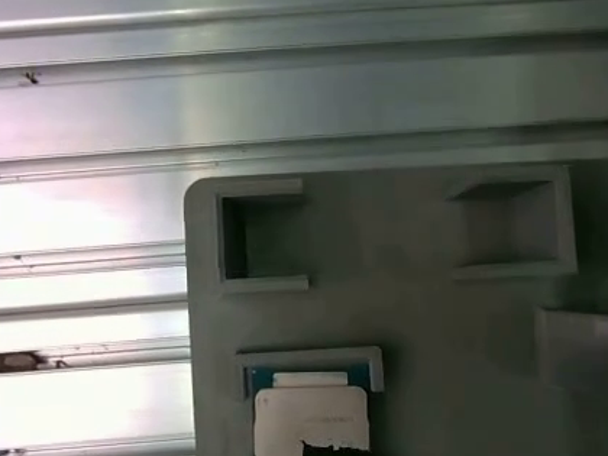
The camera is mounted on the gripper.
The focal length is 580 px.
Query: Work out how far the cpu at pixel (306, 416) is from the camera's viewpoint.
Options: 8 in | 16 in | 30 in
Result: 8 in
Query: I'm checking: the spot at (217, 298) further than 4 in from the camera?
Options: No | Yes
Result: Yes
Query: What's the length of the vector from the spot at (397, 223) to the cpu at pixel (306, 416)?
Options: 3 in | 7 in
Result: 3 in
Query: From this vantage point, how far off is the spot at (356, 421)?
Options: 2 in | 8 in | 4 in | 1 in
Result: 8 in
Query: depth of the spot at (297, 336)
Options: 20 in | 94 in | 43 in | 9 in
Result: 9 in
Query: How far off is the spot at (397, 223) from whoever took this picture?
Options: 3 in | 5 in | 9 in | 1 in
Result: 9 in
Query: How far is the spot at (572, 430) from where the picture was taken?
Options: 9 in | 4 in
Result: 9 in
